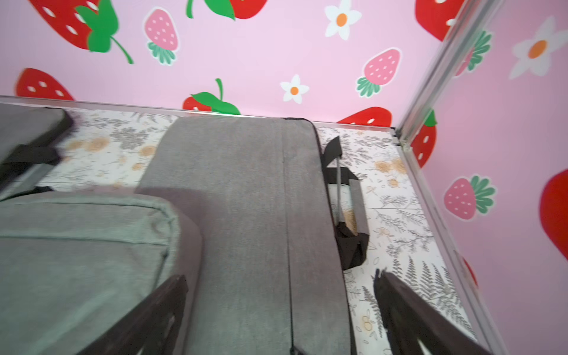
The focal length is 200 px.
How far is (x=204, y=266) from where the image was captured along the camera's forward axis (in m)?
0.231

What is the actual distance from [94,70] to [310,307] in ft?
2.082

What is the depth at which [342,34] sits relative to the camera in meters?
0.367

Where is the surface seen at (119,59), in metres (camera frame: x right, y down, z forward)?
(-0.354, -0.237, 0.439)

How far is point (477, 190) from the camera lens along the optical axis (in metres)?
0.313

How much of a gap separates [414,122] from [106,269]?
55.2cm

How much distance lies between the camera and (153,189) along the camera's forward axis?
29.7 centimetres

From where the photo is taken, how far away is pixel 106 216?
0.207 metres

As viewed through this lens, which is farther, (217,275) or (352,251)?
(352,251)

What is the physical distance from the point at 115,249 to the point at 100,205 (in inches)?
2.32

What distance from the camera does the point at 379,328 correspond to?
23.1cm

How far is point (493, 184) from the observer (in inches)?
11.49

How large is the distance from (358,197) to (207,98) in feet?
1.323

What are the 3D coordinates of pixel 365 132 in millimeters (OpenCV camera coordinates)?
(195, -89, 453)

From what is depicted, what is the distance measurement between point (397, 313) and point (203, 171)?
0.300 metres

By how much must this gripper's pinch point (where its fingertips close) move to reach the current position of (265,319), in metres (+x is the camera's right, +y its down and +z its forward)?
(-0.016, 0.088, 0.109)

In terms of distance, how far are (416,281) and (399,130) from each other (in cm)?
32.8

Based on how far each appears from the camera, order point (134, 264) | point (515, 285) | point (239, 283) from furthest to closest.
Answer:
point (515, 285) → point (239, 283) → point (134, 264)

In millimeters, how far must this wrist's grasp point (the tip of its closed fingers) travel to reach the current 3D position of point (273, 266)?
147

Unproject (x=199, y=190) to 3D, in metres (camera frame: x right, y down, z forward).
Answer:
(-0.120, 0.022, 0.297)

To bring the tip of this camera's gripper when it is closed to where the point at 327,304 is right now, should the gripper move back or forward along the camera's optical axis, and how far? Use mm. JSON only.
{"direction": "forward", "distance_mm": 117}

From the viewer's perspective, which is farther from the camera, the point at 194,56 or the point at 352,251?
the point at 194,56

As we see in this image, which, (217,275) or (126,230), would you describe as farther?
(217,275)

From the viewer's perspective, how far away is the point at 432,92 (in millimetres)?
392

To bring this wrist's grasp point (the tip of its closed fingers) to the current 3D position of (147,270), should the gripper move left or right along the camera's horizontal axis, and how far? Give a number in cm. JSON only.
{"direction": "left", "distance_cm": 11.9}

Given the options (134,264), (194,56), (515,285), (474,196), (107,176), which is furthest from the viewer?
(194,56)

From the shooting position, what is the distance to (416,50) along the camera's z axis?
372 mm
